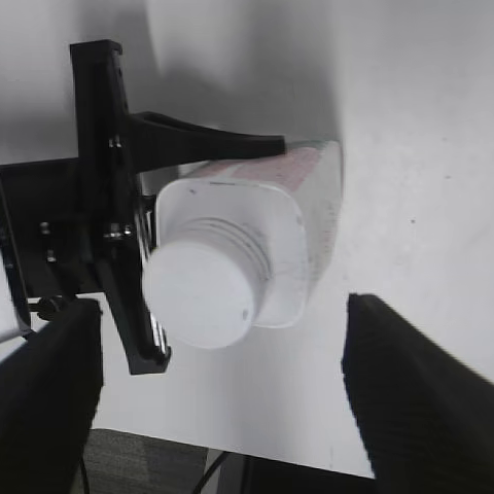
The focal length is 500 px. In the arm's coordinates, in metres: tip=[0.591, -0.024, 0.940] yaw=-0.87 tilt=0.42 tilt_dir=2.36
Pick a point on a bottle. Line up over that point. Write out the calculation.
Bottle: at (241, 257)
Going straight down, the gripper lands at: (281, 247)
Offset right in the image ≈ -0.008 m
Offset up in the image ≈ 0.003 m
Image right, in the arm's axes = (cos(yaw), sin(yaw)) = (cos(-0.87), sin(-0.87)) = (0.645, -0.764)
Image up, in the arm's axes = (-sin(yaw), cos(yaw)) = (0.764, 0.645)
Move = offset right * image right + offset up * image up = -0.008 * (0.645, -0.764) + 0.003 * (0.764, 0.645) = (-0.003, 0.008) m
Goal = tip + move = (0.591, -0.024) + (-0.003, 0.008) = (0.588, -0.016) m
Length of the move = sqrt((-0.003)^2 + 0.008^2) = 0.009 m
Lined up before the move (within 0.02 m)? 0.009 < 0.02, so yes
